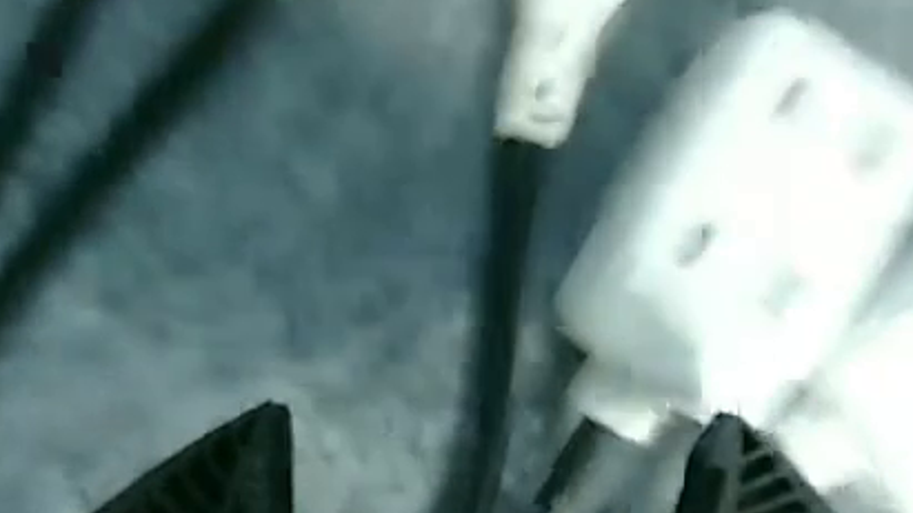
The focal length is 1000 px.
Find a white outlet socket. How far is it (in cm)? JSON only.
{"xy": [794, 161], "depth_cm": 12.1}
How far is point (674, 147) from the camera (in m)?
0.124
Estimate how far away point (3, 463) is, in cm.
14.5
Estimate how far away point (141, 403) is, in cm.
14.4
